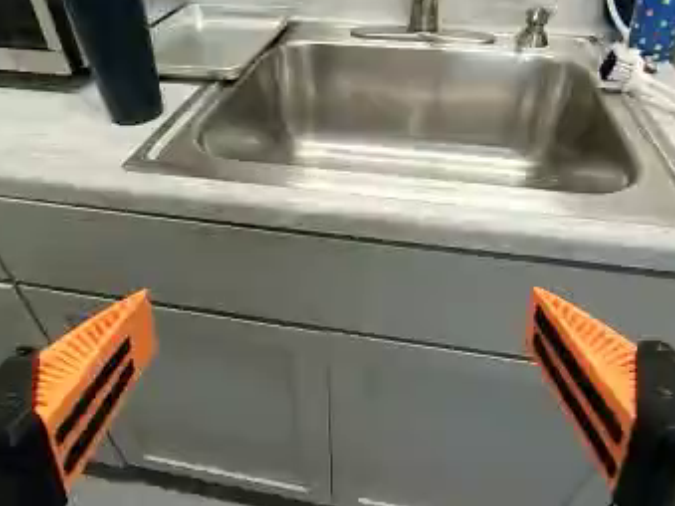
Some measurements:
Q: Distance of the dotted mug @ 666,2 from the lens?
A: 24.6 in
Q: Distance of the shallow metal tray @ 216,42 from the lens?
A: 29.7 in
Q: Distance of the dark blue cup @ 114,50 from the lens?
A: 20.1 in
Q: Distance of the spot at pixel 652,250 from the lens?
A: 16.8 in
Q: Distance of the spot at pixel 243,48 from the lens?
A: 28.8 in
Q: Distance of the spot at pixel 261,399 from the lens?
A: 27.8 in
